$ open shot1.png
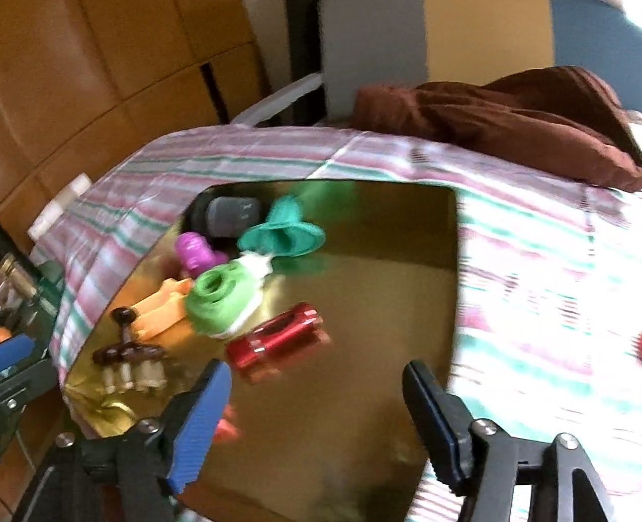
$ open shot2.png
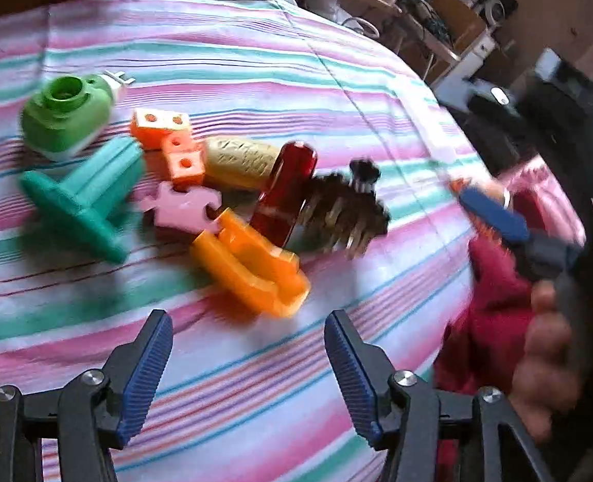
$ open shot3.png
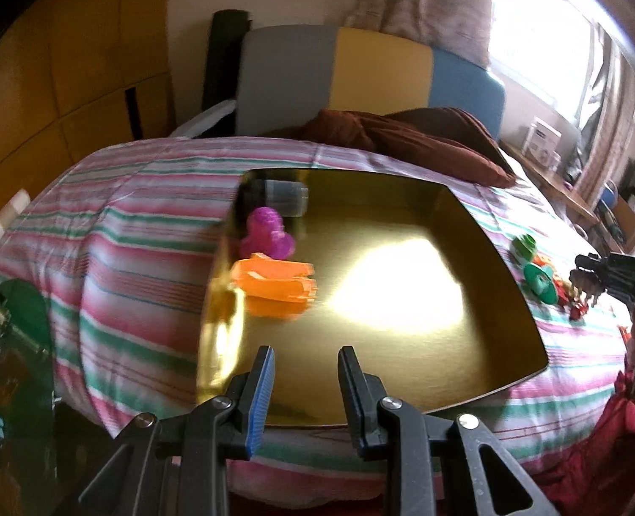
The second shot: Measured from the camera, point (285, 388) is 170 mm away.
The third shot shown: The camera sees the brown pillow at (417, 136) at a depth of 492 mm.
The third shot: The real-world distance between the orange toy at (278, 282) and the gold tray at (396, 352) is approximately 118 mm.
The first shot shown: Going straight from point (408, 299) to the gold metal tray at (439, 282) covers 31 mm.
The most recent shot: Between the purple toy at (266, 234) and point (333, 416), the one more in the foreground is point (333, 416).
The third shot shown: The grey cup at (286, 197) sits 286 mm from the camera.
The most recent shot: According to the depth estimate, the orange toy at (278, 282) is 209 mm from the camera.
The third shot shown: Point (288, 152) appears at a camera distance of 465 mm.
